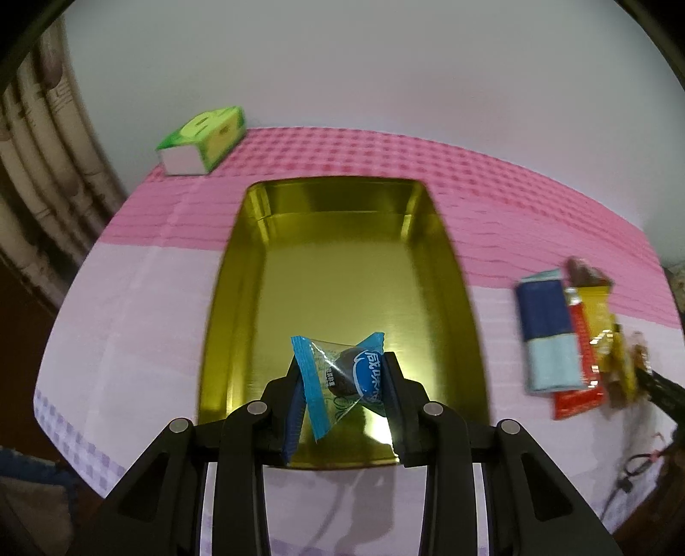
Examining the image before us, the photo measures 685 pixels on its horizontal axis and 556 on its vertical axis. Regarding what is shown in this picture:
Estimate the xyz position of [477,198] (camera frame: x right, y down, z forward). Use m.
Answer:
(0.178, -0.120, 0.302)

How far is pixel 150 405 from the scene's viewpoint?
0.164 metres

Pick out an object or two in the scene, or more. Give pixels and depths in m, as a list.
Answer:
- green tissue pack (204, 139): 0.289 m
- open gold tin (274, 274): 0.233 m

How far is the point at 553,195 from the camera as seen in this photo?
332 mm

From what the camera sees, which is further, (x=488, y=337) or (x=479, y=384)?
(x=488, y=337)

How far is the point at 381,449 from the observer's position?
0.524 ft

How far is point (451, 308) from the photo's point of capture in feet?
0.641

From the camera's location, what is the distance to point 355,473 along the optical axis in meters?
0.149

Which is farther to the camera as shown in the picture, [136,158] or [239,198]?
[136,158]

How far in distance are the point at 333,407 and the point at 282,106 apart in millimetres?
467

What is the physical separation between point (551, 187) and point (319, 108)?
44.1 centimetres

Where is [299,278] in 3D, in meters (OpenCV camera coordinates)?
(-0.039, -0.010, 0.231)

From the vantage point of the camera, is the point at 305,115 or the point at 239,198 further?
the point at 305,115

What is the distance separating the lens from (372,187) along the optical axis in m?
0.244

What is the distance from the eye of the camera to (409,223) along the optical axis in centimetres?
26.8

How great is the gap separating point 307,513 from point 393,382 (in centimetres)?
13.6

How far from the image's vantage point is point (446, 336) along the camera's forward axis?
20.2 centimetres

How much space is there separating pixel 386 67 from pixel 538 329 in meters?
0.405
